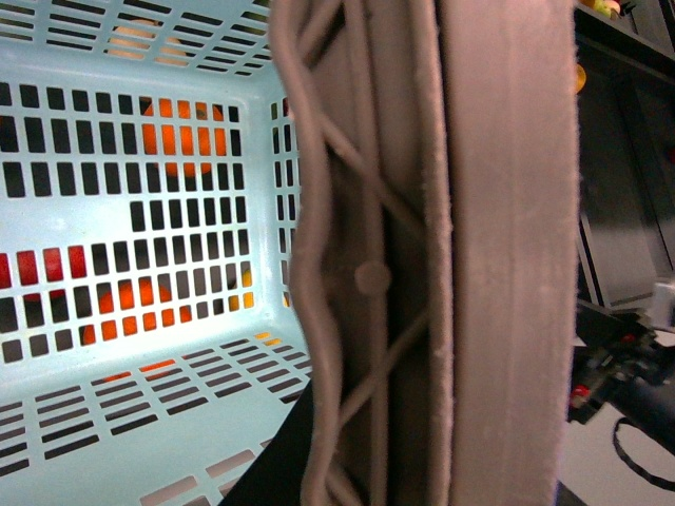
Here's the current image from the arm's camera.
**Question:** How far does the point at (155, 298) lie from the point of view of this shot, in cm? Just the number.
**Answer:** 30.1

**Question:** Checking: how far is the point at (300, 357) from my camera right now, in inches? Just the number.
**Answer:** 11.8

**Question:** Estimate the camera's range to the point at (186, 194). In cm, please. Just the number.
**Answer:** 30.9

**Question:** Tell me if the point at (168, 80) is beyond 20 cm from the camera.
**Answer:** Yes

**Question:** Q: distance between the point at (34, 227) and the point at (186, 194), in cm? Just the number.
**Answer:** 9.6

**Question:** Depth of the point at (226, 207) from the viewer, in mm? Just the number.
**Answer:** 328

